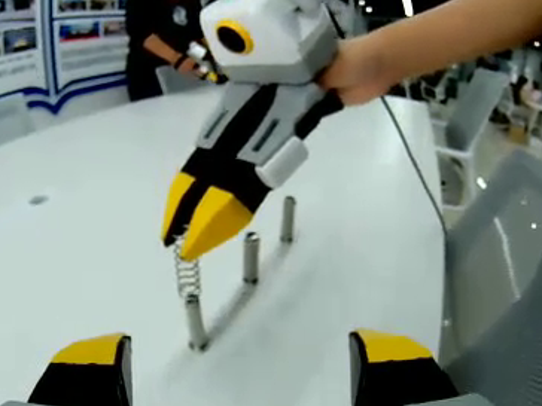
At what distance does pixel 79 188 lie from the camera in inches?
19.04

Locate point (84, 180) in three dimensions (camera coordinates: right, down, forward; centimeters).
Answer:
(-34.4, -3.9, 51.1)

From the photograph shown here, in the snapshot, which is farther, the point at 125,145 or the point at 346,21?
the point at 346,21

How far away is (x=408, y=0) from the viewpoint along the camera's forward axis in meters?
4.042

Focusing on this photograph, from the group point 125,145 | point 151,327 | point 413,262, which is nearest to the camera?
point 151,327

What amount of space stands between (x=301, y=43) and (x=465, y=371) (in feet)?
1.005

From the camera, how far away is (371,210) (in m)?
0.462

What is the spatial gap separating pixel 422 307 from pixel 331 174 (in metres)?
0.332

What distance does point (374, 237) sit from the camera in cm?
39.8

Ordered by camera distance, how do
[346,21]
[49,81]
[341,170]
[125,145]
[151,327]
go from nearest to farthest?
[151,327] < [341,170] < [125,145] < [49,81] < [346,21]

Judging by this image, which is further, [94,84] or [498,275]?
[94,84]

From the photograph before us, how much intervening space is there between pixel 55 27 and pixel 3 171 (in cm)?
181.7

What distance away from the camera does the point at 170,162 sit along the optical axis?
0.597m

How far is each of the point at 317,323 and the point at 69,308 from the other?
241 millimetres

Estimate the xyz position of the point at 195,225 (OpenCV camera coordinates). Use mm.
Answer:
(-44, 13, 182)

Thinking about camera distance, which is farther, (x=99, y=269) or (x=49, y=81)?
(x=49, y=81)

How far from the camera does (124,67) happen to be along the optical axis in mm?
2290

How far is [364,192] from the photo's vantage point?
513 millimetres

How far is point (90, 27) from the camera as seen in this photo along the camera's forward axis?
1862mm

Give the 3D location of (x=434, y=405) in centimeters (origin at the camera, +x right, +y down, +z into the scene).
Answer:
(4.1, 4.9, 5.8)

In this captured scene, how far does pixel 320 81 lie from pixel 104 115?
1057mm

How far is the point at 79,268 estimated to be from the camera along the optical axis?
0.309 metres

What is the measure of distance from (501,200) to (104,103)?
8.683 ft
